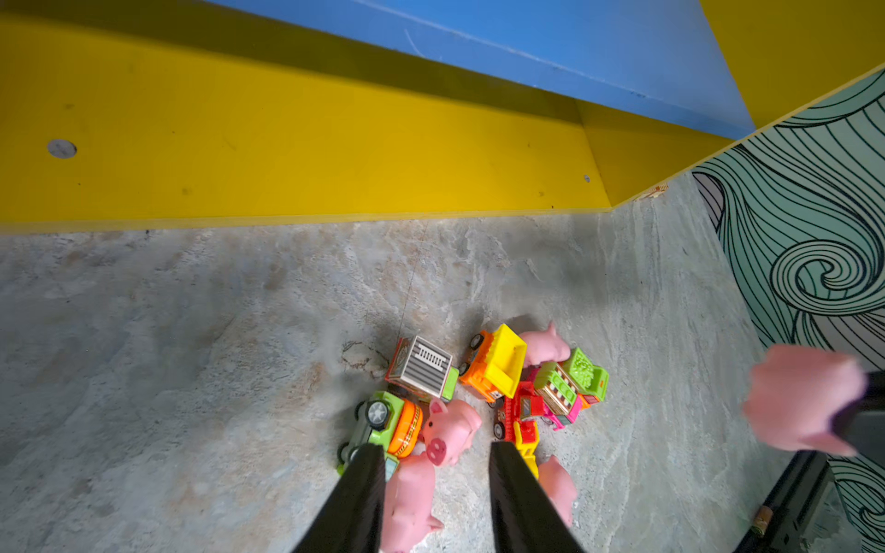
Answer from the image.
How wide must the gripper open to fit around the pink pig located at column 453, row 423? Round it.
Approximately 0.03 meters.
